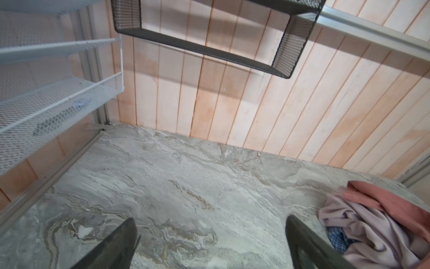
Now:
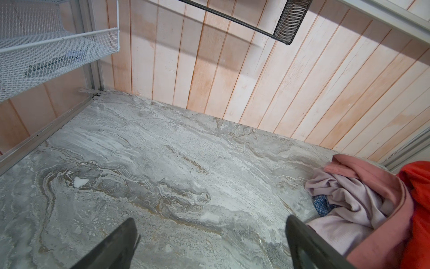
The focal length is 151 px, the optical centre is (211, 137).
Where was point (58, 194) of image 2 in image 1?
[62, 248]
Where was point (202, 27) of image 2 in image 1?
[202, 61]
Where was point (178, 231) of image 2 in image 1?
out of view
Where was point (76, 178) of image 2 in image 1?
[80, 227]
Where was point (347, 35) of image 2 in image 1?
[347, 58]
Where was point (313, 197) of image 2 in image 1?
[327, 228]
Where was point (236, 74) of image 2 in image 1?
[237, 100]
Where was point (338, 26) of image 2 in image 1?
[336, 51]
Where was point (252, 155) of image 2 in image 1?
[258, 183]
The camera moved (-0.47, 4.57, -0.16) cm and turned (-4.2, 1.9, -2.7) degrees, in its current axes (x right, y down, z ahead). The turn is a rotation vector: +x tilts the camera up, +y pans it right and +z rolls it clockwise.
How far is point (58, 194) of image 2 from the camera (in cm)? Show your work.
Same point in image 1: (62, 248)
Lens distortion: small, but non-square pixels can throw off triangulation
Depth by eye ≈ 22.7 cm
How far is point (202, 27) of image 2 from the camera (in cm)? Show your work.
Same point in image 1: (202, 61)
Lens distortion: small, but non-square pixels can throw off triangulation
Depth by eye ≈ 40.1 cm
